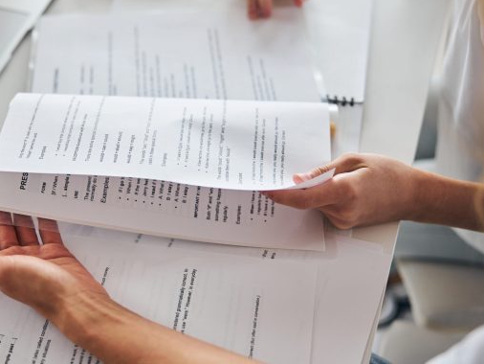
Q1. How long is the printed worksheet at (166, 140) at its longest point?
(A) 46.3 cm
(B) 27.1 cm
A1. B

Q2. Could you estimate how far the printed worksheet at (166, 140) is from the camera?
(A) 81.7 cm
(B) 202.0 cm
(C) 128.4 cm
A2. A

